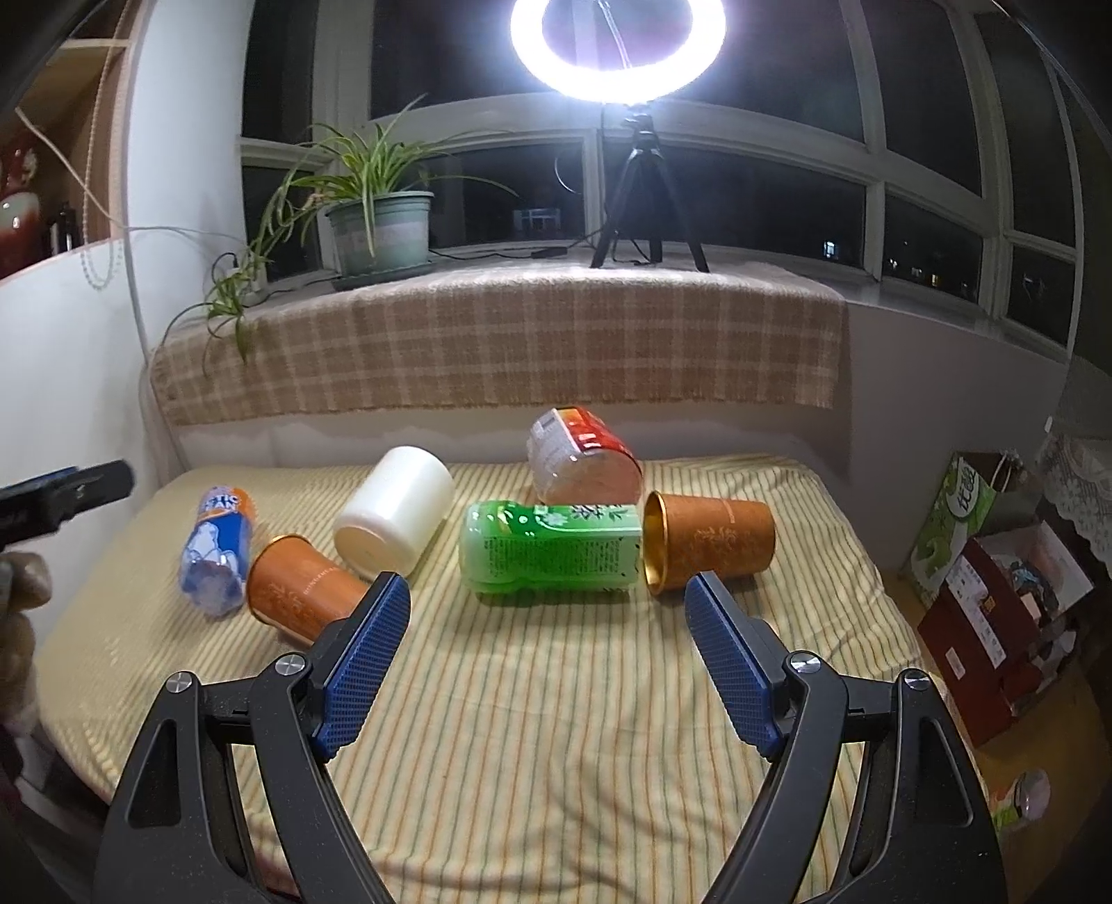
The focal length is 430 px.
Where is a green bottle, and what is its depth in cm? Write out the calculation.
Position in the image: (511, 544)
Endpoints: (459, 546), (640, 546)
Size in the image = 640 - 459 = 181 px
True size ≈ 11.3 cm
Depth = focal length * true size / size in the image = 430 * 11.3 / 181 = 26.8 cm
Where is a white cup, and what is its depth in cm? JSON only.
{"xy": [383, 528], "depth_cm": 27.3}
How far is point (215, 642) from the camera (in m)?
0.23
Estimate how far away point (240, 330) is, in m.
0.39
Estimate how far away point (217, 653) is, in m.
0.22
